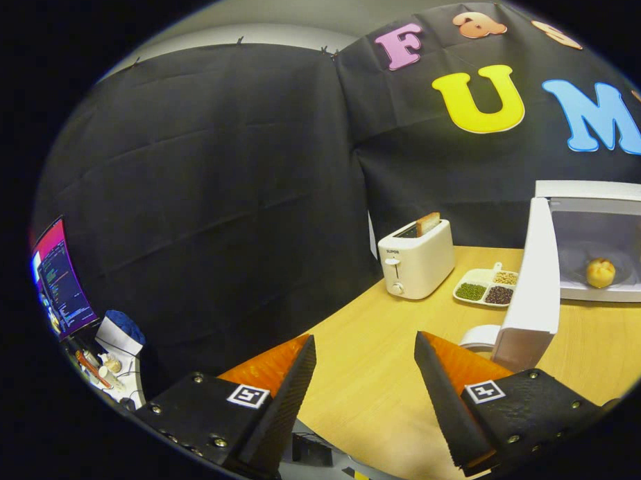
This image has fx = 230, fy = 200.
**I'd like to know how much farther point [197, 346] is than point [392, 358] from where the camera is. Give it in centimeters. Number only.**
29.6

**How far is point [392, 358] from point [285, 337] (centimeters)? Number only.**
56.7

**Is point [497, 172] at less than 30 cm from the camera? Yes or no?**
No

